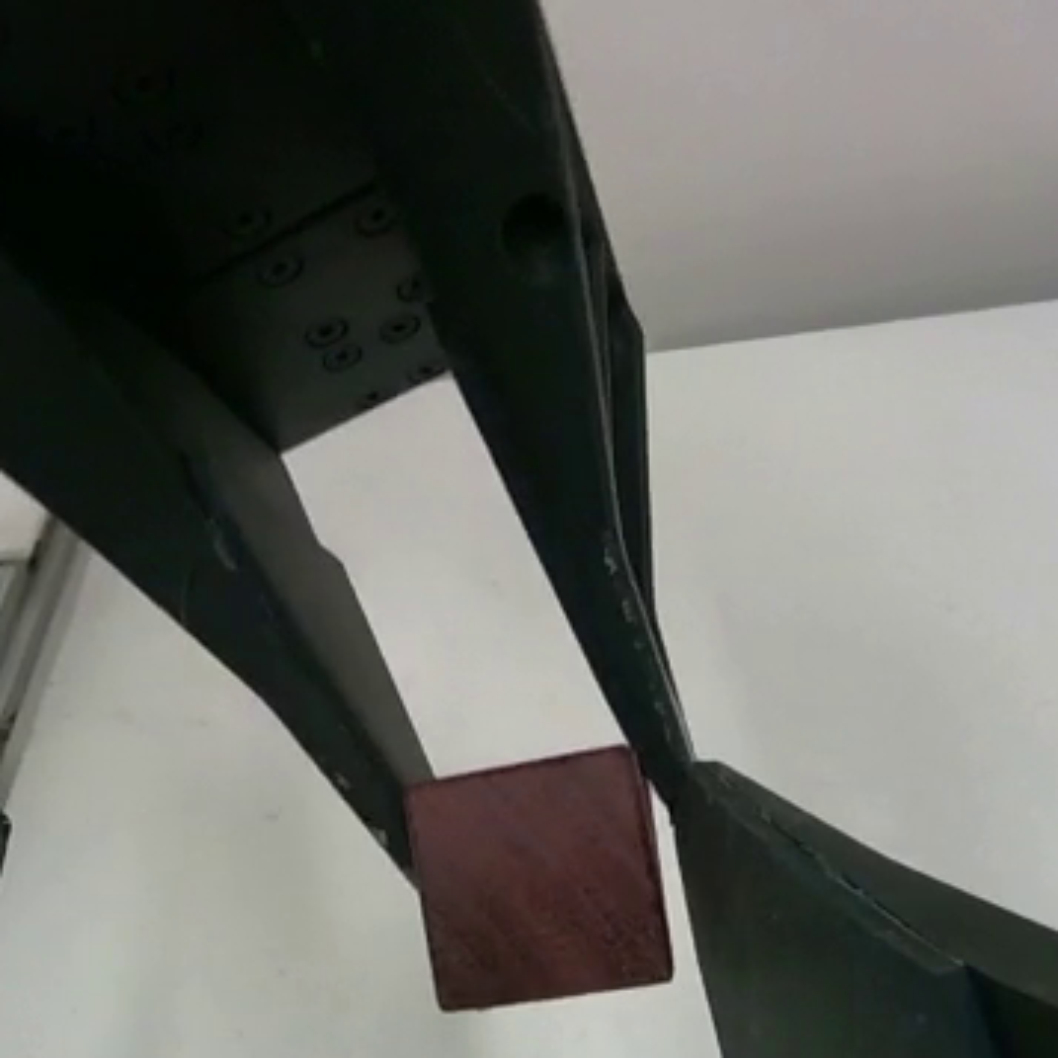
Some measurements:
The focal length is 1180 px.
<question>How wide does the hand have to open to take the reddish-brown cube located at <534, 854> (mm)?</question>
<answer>30mm</answer>
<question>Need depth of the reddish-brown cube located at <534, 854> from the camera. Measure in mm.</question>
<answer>149mm</answer>
